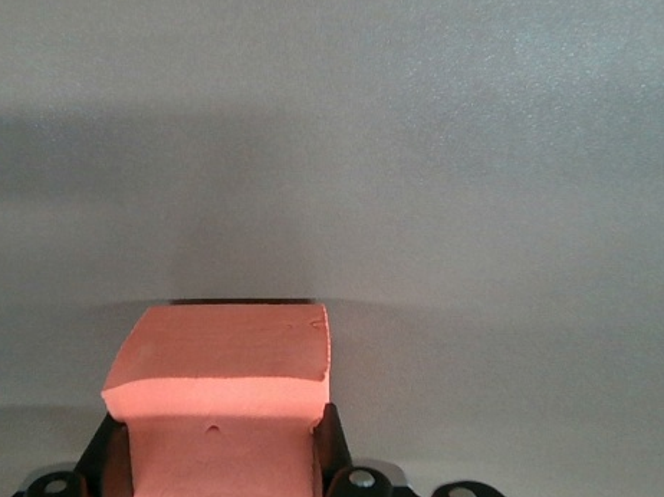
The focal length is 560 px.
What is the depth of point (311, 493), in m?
0.14
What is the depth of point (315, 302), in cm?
20.0
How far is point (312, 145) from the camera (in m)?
0.19
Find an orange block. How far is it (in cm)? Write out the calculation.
Location: (219, 387)
Endpoints: (130, 437), (311, 437)
Span in the image = 311 - 130 = 181 px
True span: about 4.6 cm
Distance = focal length * true span / span in the image = 560 * 4.6 / 181 = 14.2 cm
